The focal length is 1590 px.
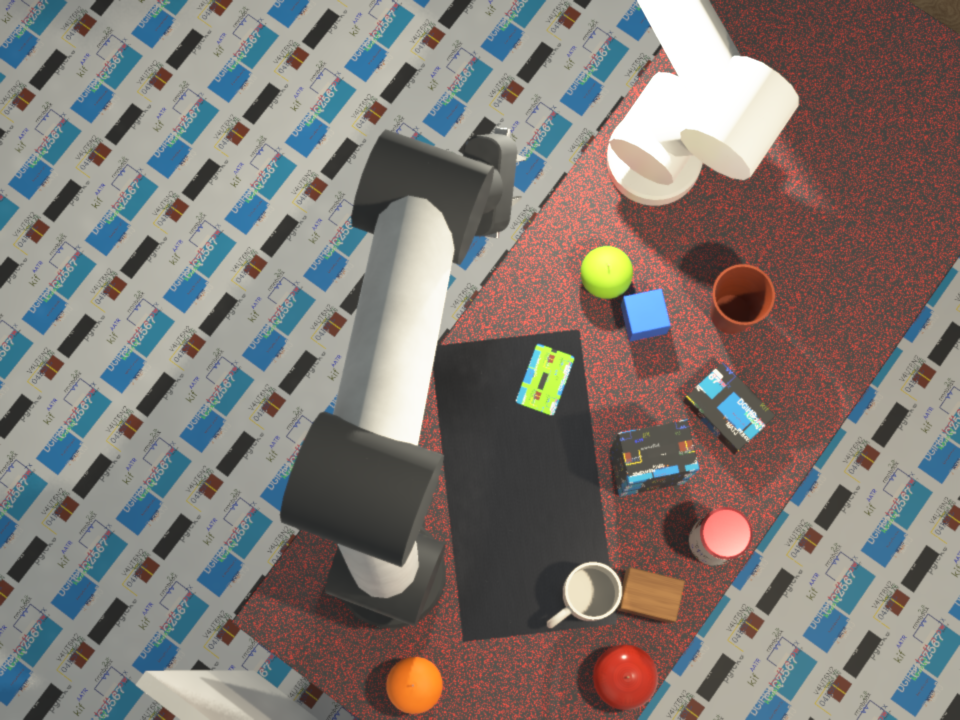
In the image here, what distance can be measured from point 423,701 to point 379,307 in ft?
2.224

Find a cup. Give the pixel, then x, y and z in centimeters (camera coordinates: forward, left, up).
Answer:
(741, 298), at (216.7, -35.7, 8.4)

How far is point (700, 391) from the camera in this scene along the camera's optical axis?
2.106 metres

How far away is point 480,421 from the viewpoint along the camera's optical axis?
7.026ft

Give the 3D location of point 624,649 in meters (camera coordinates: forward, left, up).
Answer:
(2.023, -0.184, -0.369)

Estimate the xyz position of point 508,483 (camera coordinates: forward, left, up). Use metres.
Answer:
(2.125, -0.038, -0.165)

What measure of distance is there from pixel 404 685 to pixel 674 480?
1.420 ft

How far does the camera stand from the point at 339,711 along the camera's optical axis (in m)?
2.669

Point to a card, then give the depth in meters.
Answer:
(545, 379), 2.151 meters

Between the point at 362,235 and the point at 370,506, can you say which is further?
the point at 362,235

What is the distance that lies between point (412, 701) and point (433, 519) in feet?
0.804

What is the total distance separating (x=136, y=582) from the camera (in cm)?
271.3

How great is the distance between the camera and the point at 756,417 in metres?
2.098

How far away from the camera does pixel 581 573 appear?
2097 mm

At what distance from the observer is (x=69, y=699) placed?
8.781 feet

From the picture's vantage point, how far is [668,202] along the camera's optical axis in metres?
2.188

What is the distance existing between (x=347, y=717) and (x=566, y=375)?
846 millimetres

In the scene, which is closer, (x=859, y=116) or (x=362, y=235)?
(x=859, y=116)

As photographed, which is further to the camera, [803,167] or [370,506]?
[803,167]
